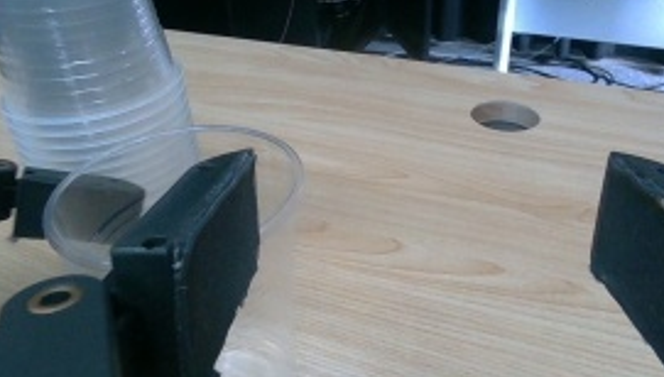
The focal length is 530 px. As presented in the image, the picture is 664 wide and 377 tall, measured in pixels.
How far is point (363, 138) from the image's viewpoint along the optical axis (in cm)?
36.6

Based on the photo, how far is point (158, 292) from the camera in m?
0.075

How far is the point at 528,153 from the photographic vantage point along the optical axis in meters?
0.338

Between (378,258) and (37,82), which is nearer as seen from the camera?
(37,82)

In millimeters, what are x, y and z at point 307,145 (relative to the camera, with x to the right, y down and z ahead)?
(-16, -29, 361)

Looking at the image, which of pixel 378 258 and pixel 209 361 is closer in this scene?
pixel 209 361

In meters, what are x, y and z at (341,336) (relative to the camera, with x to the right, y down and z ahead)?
(0.005, 0.062, 0.225)

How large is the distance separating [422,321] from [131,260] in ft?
0.568

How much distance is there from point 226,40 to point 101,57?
0.378 m

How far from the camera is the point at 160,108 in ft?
0.705

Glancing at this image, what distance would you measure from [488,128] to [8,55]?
0.284 meters

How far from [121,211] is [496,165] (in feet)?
0.734

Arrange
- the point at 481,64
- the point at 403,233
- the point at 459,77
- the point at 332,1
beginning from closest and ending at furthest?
1. the point at 403,233
2. the point at 459,77
3. the point at 332,1
4. the point at 481,64

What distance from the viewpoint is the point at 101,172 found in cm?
19.5

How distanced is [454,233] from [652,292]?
0.648ft

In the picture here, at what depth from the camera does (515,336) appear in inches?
8.57

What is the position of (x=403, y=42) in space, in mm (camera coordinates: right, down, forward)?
(268, -546, 1954)

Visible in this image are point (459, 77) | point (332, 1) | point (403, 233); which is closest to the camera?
point (403, 233)

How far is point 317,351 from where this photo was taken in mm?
220

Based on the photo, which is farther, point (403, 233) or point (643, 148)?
point (643, 148)

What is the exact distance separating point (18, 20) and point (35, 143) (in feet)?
0.151

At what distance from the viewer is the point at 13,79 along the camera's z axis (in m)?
0.199

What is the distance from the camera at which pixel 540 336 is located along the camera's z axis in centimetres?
21.7
